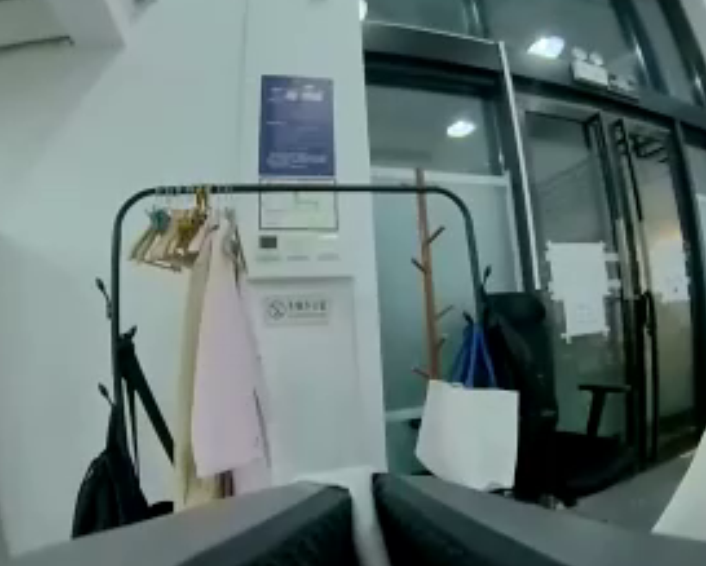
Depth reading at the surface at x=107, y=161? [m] 1.39
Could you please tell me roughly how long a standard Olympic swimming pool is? A standard Olympic swimming pool is 50 metres long.
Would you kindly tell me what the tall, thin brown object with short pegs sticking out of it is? A wooden coat stand
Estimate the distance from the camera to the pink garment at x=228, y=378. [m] 0.79
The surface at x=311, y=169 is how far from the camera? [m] 1.52
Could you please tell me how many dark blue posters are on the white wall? There is one dark blue poster on the white wall.
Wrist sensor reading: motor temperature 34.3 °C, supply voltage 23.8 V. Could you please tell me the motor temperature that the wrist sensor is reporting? The wrist sensor reports a motor temperature of 34.3 °C.
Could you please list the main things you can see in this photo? I can see a clothes rack with hangers and garments, bags, a wooden coat stand, an office chair, notices on a wall and glass doors.
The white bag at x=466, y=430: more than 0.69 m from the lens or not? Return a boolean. True
